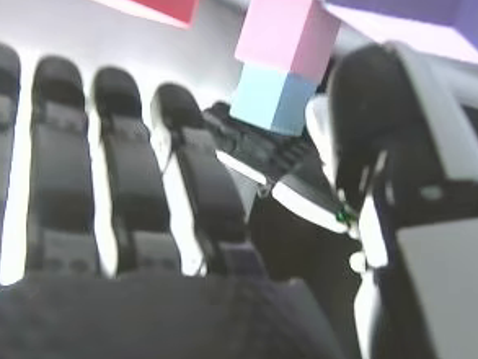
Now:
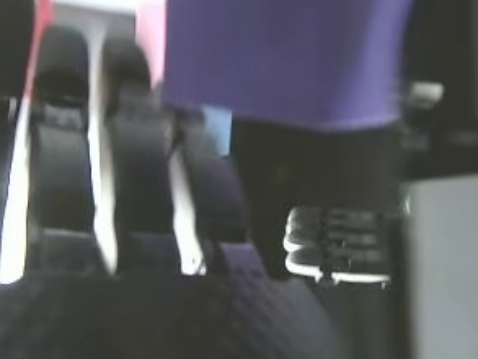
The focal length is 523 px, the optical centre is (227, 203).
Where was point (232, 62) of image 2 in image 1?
out of view
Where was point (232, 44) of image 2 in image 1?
out of view
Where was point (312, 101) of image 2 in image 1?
[446, 12]
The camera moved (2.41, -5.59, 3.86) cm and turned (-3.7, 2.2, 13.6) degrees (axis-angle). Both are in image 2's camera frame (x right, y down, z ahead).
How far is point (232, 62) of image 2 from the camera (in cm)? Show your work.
Match in image 1: out of view, so can't triangulate
Estimated depth: about 11.4 cm
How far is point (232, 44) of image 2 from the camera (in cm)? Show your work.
Match in image 1: out of view, so can't triangulate
Estimated depth: about 11.4 cm
